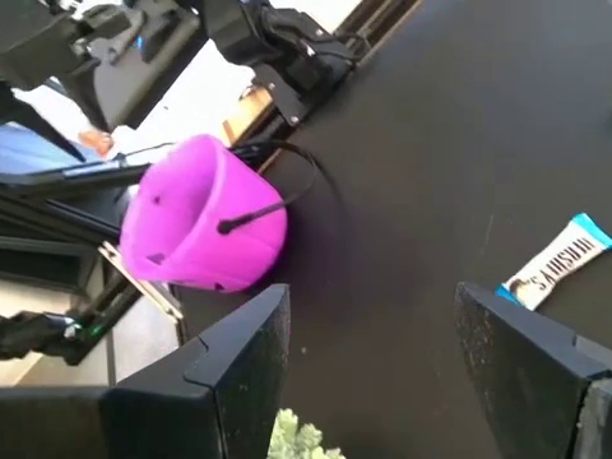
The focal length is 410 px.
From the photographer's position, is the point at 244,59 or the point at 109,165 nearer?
the point at 244,59

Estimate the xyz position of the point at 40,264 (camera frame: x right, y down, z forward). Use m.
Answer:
(-1.598, 0.212, 2.611)

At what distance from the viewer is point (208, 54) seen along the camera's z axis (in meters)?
0.886

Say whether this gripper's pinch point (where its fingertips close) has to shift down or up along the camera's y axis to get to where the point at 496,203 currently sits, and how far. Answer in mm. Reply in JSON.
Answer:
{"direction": "up", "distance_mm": 42}

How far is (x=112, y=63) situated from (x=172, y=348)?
828 millimetres

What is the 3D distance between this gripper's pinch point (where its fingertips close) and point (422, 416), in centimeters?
27.3

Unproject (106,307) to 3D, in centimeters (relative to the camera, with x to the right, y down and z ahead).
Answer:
(-35.2, 13.9, 76.0)

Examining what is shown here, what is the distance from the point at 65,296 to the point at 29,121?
2758 millimetres

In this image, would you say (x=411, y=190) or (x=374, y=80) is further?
(x=374, y=80)

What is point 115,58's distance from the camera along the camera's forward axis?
108.7 centimetres

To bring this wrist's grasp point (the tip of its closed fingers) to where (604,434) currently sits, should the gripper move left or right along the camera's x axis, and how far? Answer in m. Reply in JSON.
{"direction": "right", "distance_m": 0.020}

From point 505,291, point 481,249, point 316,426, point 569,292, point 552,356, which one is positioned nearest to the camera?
point 552,356

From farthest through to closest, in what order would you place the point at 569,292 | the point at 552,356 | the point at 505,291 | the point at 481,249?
the point at 481,249 > the point at 505,291 > the point at 569,292 > the point at 552,356

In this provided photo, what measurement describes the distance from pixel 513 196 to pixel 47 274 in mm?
2880

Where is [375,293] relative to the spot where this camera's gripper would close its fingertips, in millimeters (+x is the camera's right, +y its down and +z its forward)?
(50, 45, 296)

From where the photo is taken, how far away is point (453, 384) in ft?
1.065

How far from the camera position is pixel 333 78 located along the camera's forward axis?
1.795 feet

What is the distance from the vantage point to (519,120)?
0.369 meters

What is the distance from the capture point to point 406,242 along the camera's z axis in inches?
15.86

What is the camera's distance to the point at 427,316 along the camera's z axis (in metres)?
0.360

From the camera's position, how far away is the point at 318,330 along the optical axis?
434 mm

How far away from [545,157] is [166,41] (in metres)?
0.824

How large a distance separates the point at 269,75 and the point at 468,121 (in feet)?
1.177

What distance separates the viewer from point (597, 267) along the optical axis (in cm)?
28.6

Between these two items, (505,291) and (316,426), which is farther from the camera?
(316,426)

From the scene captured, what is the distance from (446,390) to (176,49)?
840 millimetres

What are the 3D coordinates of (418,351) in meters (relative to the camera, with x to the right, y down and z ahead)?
(0.099, 0.107, 0.354)
